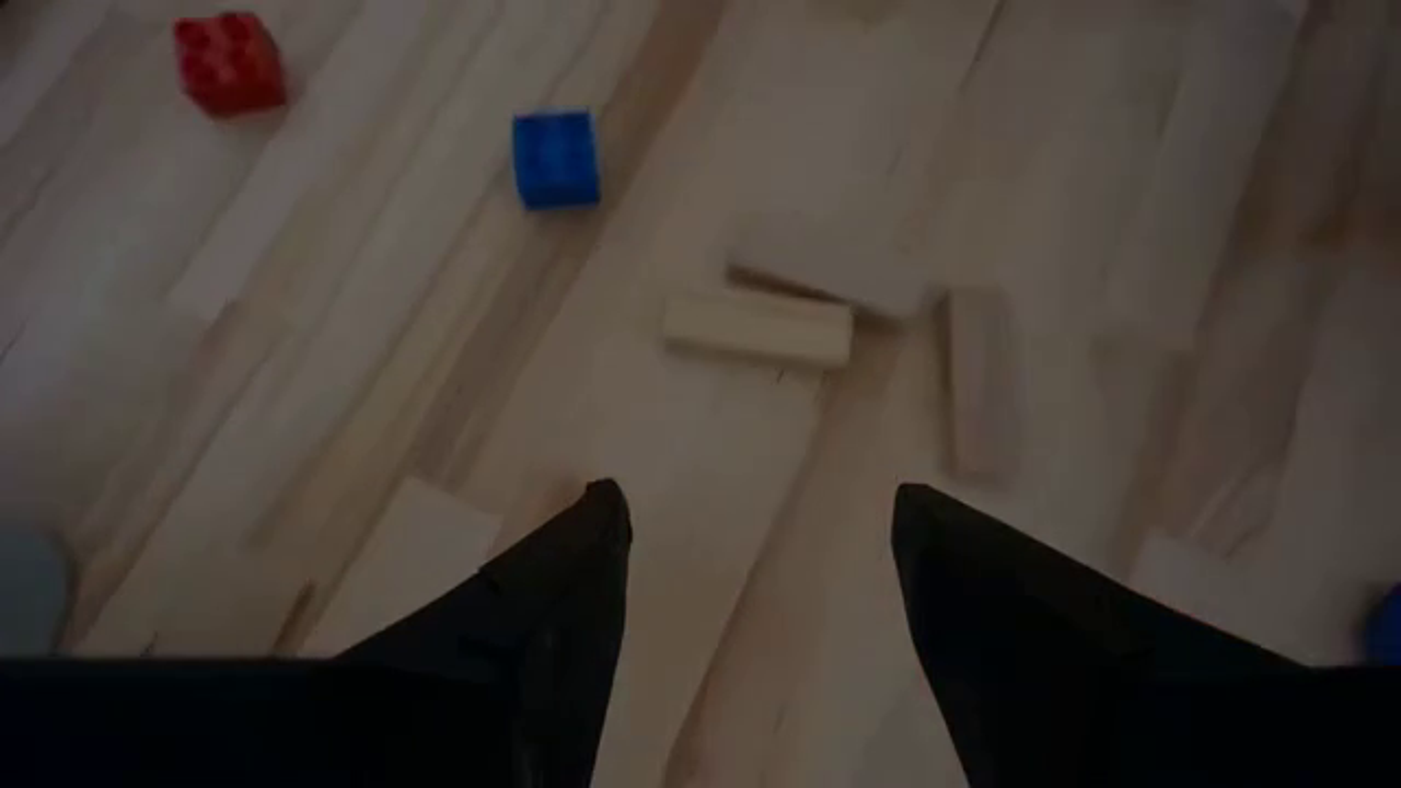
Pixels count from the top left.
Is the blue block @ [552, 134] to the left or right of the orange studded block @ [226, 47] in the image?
right

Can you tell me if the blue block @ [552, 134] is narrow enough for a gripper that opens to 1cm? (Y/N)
N

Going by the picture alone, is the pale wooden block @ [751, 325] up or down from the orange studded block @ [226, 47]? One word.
down

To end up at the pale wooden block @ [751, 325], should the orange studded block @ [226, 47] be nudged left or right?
right

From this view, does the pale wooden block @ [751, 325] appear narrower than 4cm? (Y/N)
Y

